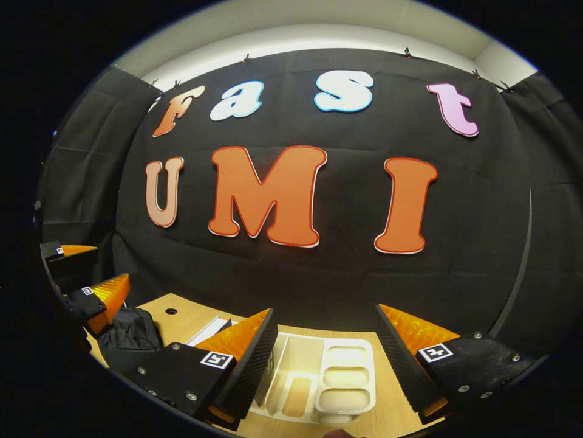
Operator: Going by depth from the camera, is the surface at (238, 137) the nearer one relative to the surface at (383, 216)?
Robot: No
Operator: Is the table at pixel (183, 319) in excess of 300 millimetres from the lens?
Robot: Yes
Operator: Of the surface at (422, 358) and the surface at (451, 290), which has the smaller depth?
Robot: The surface at (422, 358)
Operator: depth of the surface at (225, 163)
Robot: About 592 millimetres
